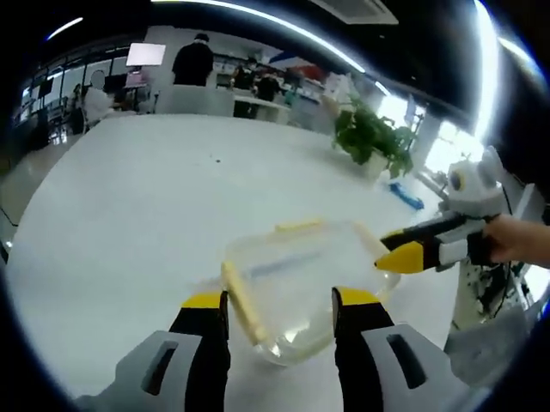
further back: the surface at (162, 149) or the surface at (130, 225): surface at (162, 149)
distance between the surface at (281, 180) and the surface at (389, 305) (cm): 33.4
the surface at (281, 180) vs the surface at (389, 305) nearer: surface at (389, 305)
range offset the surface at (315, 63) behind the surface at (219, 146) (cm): 332.2
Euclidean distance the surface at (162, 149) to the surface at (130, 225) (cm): 27.6
